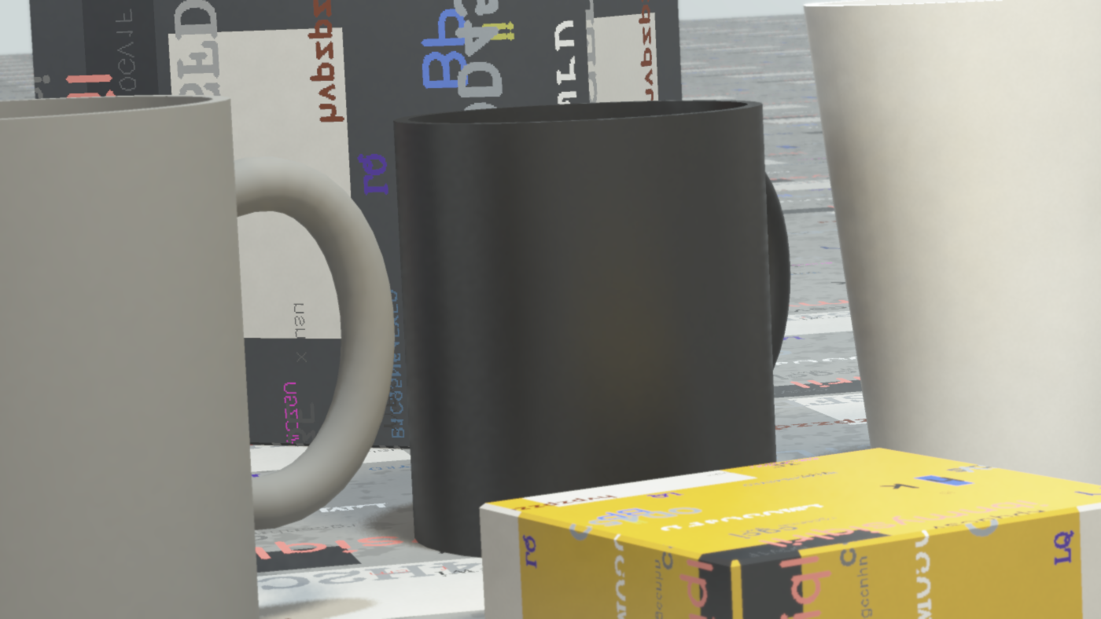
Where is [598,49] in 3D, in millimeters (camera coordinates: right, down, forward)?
(12, -62, 809)

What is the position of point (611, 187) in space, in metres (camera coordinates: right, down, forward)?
(0.012, -0.024, 0.666)

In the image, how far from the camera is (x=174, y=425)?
22.14 inches

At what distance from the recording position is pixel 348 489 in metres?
0.777

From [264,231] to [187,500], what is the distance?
0.286m

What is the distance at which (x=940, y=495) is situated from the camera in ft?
1.953

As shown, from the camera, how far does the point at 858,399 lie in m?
0.889

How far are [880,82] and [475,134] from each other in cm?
9.3

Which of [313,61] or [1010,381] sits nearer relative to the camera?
[1010,381]

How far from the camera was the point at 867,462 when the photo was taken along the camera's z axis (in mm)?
636

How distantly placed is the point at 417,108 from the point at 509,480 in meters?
0.172

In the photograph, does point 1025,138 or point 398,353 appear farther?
point 398,353

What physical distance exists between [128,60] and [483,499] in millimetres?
226

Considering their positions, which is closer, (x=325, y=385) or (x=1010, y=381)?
(x=1010, y=381)

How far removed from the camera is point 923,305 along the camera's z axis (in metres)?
0.715

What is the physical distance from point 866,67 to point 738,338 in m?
0.069

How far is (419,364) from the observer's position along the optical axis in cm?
69.1

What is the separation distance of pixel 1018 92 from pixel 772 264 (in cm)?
8.2

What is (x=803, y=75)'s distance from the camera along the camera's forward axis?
299.9 cm

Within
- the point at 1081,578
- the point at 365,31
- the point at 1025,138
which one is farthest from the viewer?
the point at 365,31

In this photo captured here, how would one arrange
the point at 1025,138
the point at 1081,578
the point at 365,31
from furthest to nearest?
the point at 365,31 → the point at 1025,138 → the point at 1081,578

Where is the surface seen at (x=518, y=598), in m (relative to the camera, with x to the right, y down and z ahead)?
(-0.006, 0.051, 0.600)

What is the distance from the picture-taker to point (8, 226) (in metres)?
0.544
